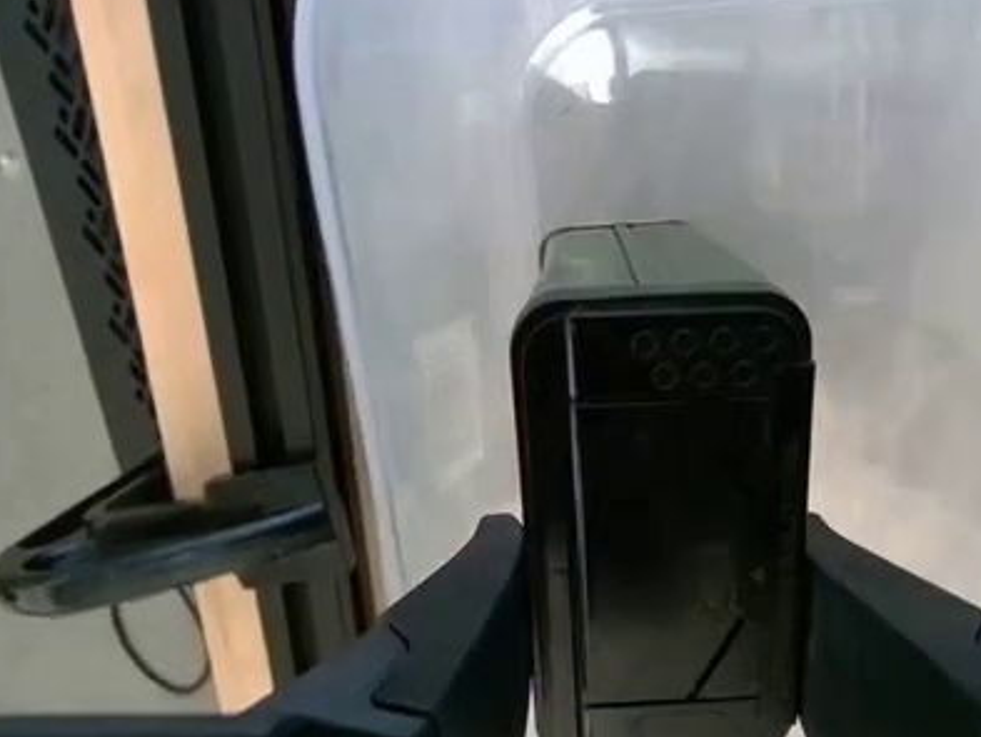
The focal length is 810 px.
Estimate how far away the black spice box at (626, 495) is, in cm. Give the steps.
True span ≈ 3.0 cm
Edges: (522, 499), (804, 489)
Apparent span = √((804 - 522)² + (499 - 489)²) = 282 px
Depth = focal length × true span / apparent span = 810 × 3.0 / 282 = 8.6 cm
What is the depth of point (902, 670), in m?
0.069
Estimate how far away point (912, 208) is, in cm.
16.0
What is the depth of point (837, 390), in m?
0.174
